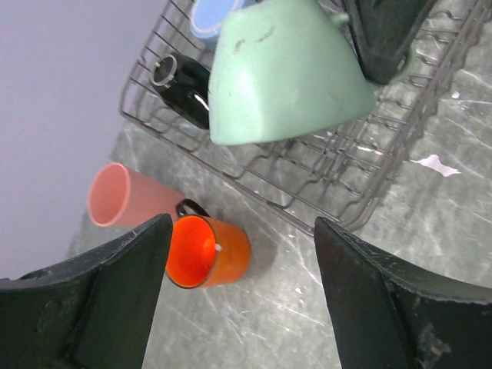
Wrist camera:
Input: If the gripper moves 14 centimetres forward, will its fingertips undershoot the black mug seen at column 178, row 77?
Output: Yes
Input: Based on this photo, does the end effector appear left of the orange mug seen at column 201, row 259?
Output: No
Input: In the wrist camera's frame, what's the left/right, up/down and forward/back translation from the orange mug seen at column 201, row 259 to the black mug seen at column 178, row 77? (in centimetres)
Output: Left by 2.4 centimetres, up by 24.8 centimetres and back by 3.7 centimetres
